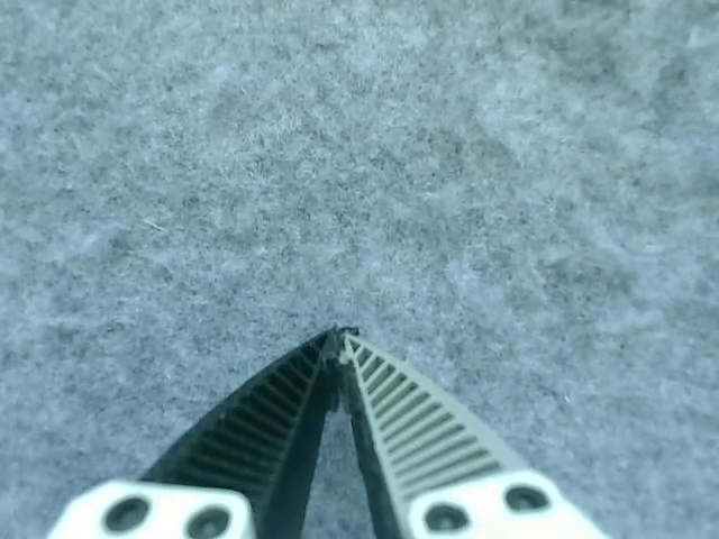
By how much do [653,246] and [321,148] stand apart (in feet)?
0.301

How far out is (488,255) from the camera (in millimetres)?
135

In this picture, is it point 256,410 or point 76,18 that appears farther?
point 76,18

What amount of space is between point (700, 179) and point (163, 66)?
149mm

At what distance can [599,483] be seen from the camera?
0.128m

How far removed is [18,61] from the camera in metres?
0.147

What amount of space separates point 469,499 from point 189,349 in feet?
0.293

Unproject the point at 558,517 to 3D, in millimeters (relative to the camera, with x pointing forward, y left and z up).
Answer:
(69, -27, -34)

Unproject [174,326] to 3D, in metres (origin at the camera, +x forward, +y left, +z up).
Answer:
(0.137, 0.050, -0.016)

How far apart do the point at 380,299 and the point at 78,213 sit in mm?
87

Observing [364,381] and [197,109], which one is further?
[197,109]

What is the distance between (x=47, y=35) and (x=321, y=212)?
3.79 inches

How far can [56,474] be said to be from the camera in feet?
0.439

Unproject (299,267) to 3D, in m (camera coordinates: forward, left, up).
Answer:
(0.137, 0.016, 0.000)

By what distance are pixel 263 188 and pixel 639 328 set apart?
106mm

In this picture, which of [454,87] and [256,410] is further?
[454,87]

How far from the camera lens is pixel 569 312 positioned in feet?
0.434

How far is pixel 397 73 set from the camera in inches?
5.52

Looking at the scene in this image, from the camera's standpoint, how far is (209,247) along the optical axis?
0.139 meters

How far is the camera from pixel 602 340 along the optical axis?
13.1cm

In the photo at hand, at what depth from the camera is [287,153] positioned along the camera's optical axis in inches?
5.50
